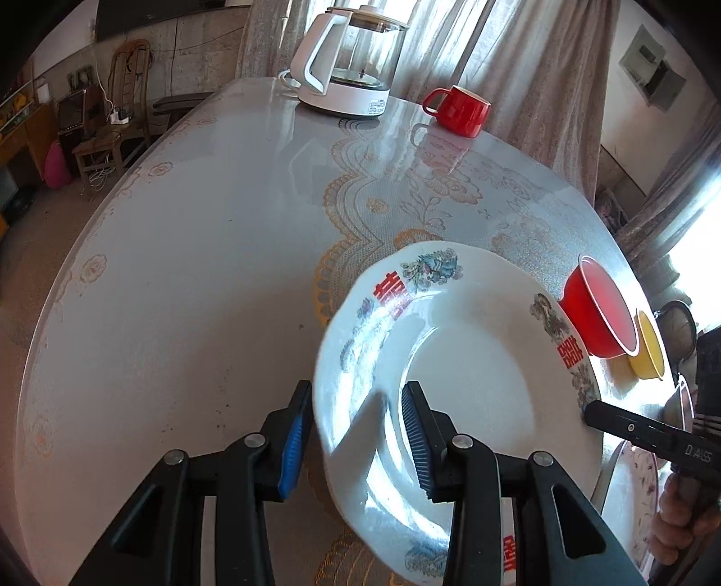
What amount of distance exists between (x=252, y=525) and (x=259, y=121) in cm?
36.4

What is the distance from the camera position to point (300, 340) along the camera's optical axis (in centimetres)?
14.4

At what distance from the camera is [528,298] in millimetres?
165

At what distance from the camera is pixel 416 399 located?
0.329 ft

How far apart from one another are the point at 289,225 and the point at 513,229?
0.813ft

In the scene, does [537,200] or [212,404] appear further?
[537,200]

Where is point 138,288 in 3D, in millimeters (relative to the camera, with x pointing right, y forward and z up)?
(-135, 129, 16)

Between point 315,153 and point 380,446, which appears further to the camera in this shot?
point 315,153

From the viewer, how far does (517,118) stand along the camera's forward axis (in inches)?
43.60

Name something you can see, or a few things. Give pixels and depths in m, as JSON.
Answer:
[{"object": "red mug", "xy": [459, 110], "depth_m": 0.364}, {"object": "round table", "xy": [203, 270], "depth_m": 0.148}]

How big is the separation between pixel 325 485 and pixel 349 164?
0.863 ft

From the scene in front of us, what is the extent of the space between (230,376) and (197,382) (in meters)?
0.018

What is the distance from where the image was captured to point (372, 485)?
9.4 centimetres

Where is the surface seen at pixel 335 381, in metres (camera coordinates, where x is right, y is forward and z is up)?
(-0.009, 0.108, -0.026)

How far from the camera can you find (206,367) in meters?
0.123

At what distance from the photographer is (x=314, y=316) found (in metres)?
0.154

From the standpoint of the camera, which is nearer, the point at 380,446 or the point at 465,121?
the point at 380,446

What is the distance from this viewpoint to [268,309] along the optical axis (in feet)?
0.486
